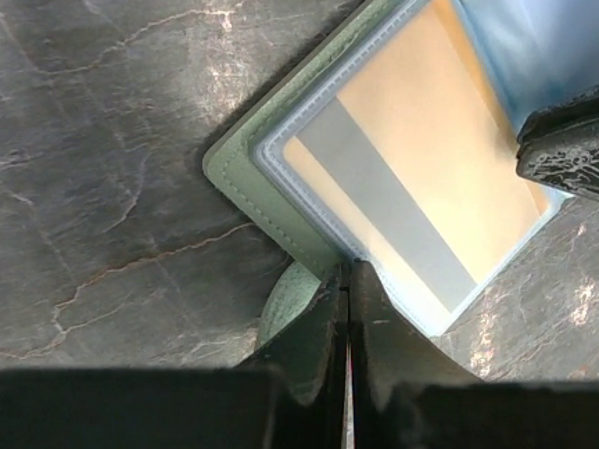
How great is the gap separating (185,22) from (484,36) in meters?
0.074

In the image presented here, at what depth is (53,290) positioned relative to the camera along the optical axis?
12.3 centimetres

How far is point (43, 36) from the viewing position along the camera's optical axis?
0.333ft

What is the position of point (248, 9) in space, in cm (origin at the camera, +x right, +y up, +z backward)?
(-1.0, 4.5, -11.3)

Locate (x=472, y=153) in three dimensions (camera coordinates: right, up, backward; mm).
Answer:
(48, 20, -146)

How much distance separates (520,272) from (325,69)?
11.6 cm

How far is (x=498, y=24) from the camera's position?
0.131 metres

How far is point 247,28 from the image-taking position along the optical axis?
0.378 ft

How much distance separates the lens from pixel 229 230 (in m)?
0.135

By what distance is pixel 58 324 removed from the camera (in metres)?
0.127

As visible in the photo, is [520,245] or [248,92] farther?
[520,245]

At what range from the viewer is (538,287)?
20.3 centimetres

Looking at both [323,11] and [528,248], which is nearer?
[323,11]

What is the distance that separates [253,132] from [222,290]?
0.043 metres

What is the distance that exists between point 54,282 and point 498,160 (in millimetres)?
118

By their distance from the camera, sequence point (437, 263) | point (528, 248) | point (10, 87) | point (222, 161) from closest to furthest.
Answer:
point (10, 87) < point (222, 161) < point (437, 263) < point (528, 248)

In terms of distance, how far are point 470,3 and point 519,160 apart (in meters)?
0.046

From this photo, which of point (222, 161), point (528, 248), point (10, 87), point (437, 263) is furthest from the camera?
point (528, 248)

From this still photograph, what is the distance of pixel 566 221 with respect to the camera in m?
0.193

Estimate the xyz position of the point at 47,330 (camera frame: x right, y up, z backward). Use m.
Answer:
(-0.055, -0.023, -0.127)

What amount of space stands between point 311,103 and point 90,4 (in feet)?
0.154

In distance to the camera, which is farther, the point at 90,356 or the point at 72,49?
the point at 90,356

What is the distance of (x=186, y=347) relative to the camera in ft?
0.474
